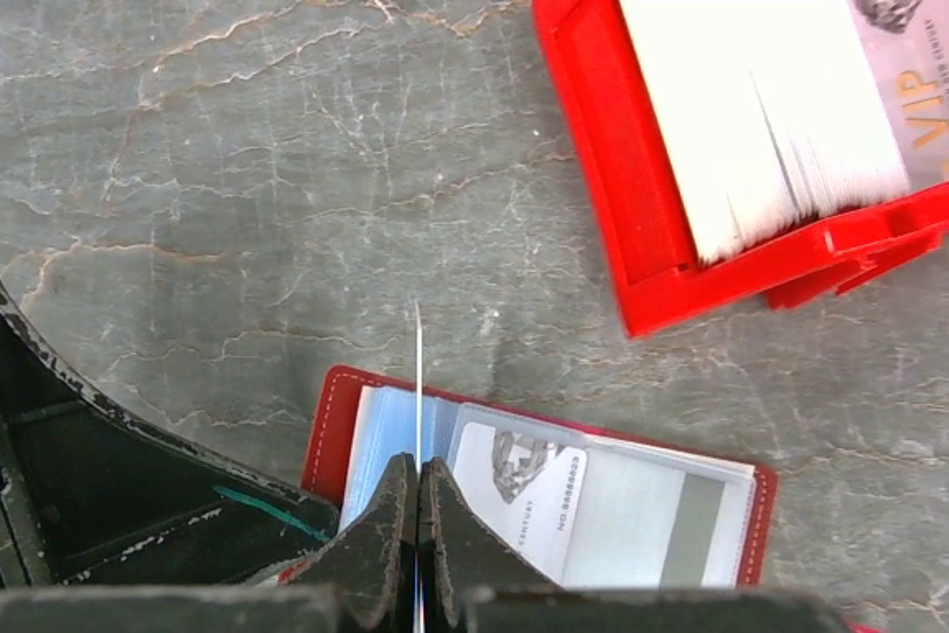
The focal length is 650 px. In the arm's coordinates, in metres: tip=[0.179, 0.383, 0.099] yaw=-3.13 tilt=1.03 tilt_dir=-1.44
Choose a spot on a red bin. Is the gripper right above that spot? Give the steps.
Red bin: at (612, 180)
Where the gripper would land: (466, 477)
Error right in the picture ~ 0.052 m
Error up in the picture ~ 0.089 m
Picture right, in the arm's axes = (cos(yaw), sin(yaw)) = (cos(-3.13), sin(-3.13)) = (-1.000, -0.012)
Picture up, in the arm's axes = (-sin(yaw), cos(yaw)) = (0.012, -1.000)
Move = error right * picture right + error up * picture up = 0.052 * (-1.000, -0.012) + 0.089 * (0.012, -1.000) = (-0.051, -0.090) m
Goal = tip + move = (0.179, 0.383) + (-0.051, -0.090) = (0.128, 0.293) m
Distance to move = sqrt((-0.051)**2 + (-0.090)**2) = 0.103 m
Lined up (within 0.02 m)? 0.103 >= 0.02, so no
